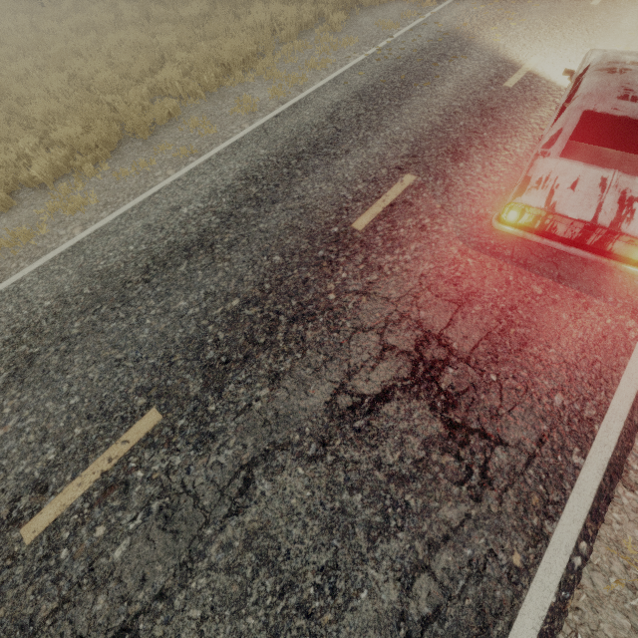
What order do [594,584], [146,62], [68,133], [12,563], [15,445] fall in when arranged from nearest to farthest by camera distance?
[594,584] → [12,563] → [15,445] → [68,133] → [146,62]

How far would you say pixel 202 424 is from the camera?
3.36 meters

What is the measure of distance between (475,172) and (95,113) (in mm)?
7837

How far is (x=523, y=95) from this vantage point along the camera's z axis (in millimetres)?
6207

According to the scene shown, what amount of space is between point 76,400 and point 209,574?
2.40m

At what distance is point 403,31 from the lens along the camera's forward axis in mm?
8578

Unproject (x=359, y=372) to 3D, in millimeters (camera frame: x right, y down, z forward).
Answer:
(447, 591, 3535)

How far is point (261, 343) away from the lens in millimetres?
3805

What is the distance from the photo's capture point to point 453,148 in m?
5.50

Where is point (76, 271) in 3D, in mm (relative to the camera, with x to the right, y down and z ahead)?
(-3644, -711, 4789)

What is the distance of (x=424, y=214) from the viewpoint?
4719mm

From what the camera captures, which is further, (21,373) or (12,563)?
(21,373)

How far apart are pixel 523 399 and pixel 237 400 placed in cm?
301

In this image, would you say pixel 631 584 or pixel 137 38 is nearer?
pixel 631 584

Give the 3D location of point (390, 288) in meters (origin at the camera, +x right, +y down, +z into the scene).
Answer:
(0.91, -0.39, 4.08)

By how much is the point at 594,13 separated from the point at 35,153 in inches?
527

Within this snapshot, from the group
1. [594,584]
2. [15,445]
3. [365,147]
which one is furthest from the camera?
[365,147]

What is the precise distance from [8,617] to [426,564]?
11.5 feet

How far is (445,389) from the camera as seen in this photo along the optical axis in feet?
11.1

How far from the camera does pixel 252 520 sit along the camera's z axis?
2885 mm

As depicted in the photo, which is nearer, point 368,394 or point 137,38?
point 368,394

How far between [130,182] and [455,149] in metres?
6.08

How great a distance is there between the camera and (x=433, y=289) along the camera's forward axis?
159 inches
